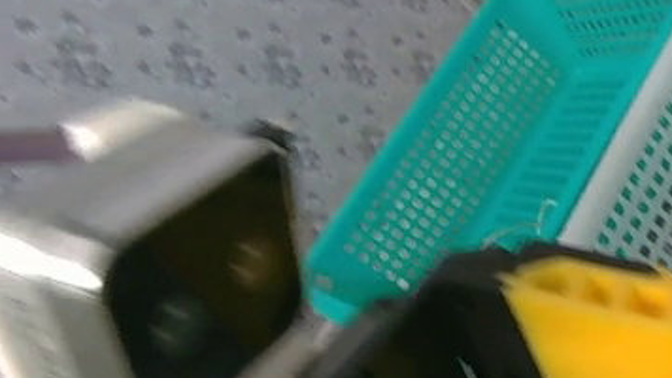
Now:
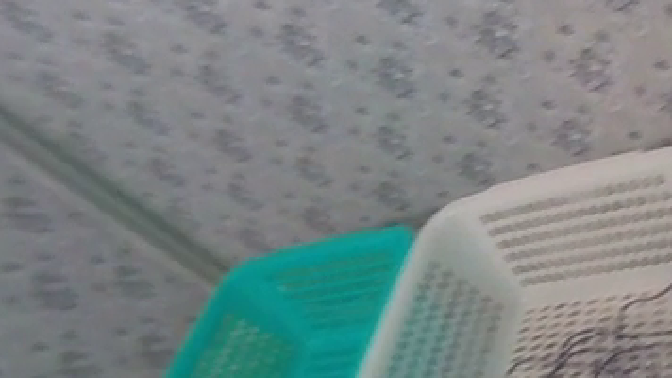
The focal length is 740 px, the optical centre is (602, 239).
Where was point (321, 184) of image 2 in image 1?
out of view
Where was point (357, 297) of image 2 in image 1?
[639, 17]
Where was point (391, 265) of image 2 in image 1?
out of view
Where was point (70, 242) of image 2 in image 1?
out of view
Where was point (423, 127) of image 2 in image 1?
out of view
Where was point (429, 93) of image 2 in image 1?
out of view
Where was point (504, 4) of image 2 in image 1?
out of view
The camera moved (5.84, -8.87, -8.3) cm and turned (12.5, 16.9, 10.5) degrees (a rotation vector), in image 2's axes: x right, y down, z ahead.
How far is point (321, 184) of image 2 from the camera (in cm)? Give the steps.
Match in image 1: out of view, so can't triangulate
Depth by eye ≈ 80.9 cm
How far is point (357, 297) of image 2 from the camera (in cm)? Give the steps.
Match in image 1: (639, 17)
Lens distortion: small
With the camera's turn undone = (639, 17) rotated by (-12.5, -16.9, -10.5) degrees = (394, 197)
Shift in y = 197 − 297 = -100 px
Pixels from centre = 197 − 239 = -42 px
Depth = (focal length × move down − pixels from centre × move ahead) ÷ shift = (740 × (-8.87) − (-42) × (-8.3)) ÷ (-100) = (-6563.8 − 348.6) ÷ (-100) = -6912.4 ÷ (-100) = 69.1 cm
